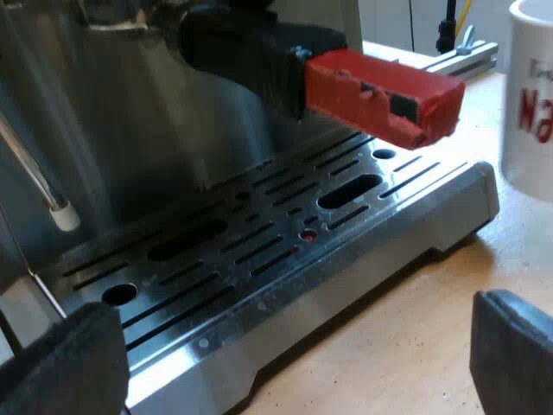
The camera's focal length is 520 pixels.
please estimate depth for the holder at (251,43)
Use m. Close to 0.179 meters.
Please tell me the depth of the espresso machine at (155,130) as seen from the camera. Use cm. The depth is 32.9 centimeters.
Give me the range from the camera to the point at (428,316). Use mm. About 333 millimeters.
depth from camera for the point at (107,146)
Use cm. It's 31.3 centimeters away.
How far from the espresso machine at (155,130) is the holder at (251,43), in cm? Around 16.6 centimeters, point to point.
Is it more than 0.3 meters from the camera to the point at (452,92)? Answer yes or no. no
